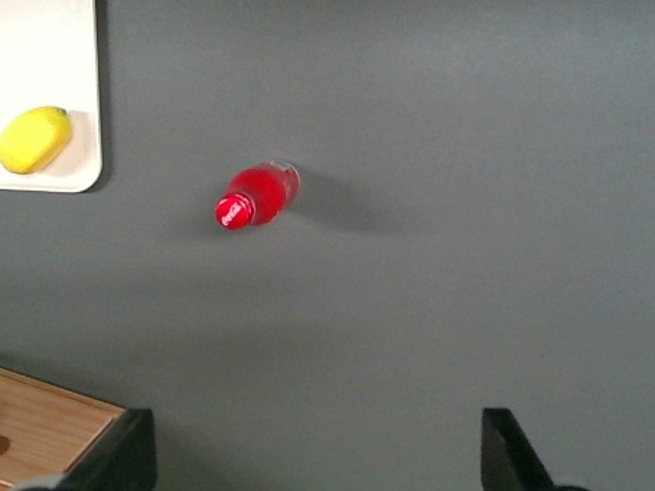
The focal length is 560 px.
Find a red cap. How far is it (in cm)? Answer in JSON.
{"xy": [235, 208], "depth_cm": 43.6}
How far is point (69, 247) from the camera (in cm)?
63.3
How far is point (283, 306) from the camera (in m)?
0.638
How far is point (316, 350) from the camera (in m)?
0.646
